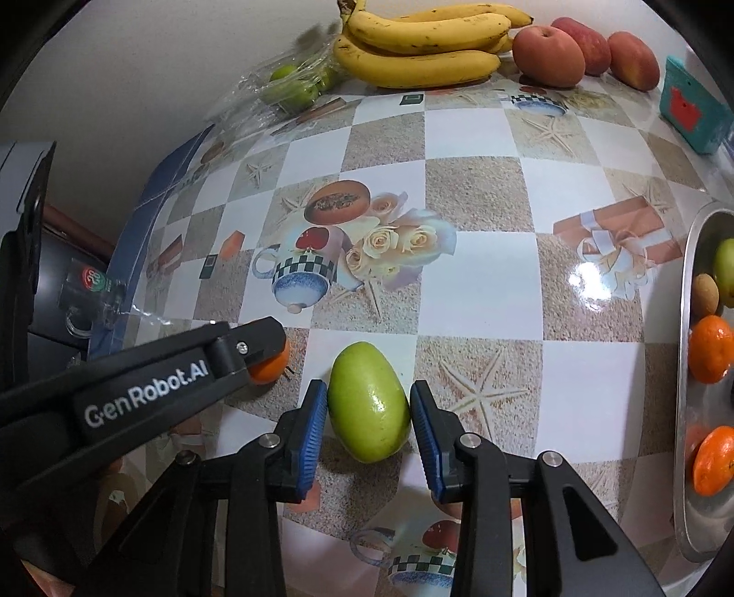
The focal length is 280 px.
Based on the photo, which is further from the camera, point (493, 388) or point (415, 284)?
point (415, 284)

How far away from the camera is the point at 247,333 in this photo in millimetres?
111

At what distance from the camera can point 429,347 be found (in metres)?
0.140

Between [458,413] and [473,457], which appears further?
[458,413]

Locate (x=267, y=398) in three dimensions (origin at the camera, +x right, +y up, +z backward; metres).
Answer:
(-0.063, -0.053, -0.166)

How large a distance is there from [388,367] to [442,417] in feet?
0.128

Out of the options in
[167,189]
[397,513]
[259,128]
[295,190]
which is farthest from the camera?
[167,189]

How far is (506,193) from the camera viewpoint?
5.66 inches

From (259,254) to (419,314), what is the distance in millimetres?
133

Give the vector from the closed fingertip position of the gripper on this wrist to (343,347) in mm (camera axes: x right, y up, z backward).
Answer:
(-13, 19, -28)

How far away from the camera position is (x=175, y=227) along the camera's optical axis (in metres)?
0.281

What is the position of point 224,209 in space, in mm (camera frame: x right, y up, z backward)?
(-142, 107, -244)

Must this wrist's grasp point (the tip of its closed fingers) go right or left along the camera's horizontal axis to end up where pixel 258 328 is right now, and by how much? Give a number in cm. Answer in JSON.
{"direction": "left", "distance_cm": 5.0}

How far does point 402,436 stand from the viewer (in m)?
0.109

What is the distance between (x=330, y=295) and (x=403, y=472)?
109 mm

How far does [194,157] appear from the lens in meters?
0.353

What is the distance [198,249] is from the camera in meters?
0.245

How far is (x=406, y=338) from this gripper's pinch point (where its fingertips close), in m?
0.036

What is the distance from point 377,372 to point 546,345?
0.084m

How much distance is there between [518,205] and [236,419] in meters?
0.228

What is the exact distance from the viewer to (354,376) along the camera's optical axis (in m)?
0.114

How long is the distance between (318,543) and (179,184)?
0.472 metres

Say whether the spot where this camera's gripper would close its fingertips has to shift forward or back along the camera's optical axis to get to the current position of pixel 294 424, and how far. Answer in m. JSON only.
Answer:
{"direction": "back", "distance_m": 0.042}

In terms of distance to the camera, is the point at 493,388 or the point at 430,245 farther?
the point at 430,245

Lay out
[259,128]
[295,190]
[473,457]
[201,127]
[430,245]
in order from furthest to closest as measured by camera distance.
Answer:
[201,127] > [259,128] > [295,190] > [430,245] > [473,457]

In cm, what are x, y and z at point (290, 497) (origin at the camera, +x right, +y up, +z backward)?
(-2.0, -4.9, -6.3)

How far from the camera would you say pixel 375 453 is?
105 mm
